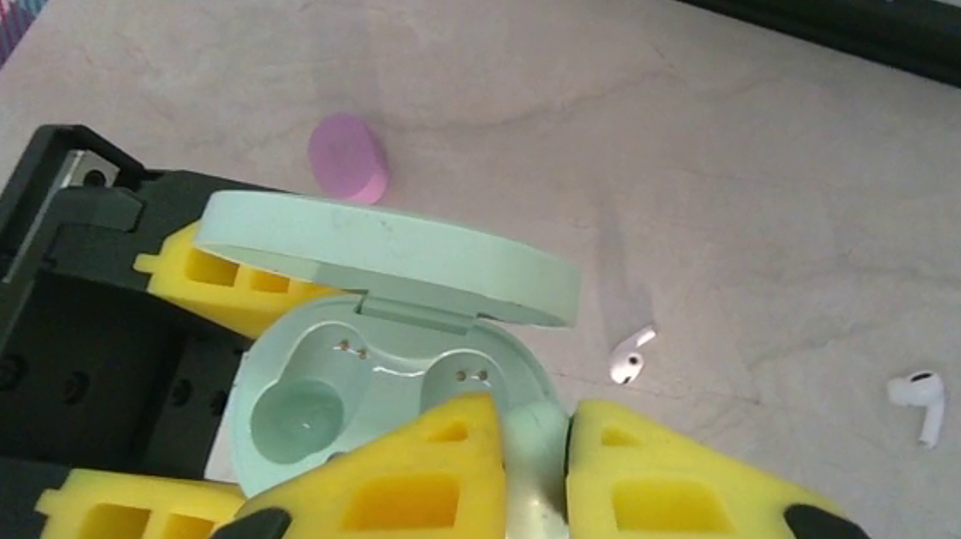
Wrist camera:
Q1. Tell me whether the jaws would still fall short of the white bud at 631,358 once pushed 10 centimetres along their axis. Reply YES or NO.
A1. YES

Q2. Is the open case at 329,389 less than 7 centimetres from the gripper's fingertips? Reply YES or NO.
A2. YES

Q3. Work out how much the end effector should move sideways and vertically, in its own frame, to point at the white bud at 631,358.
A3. Right 5.1 centimetres, then down 15.4 centimetres

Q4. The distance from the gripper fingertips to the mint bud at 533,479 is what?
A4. Approx. 1.2 centimetres

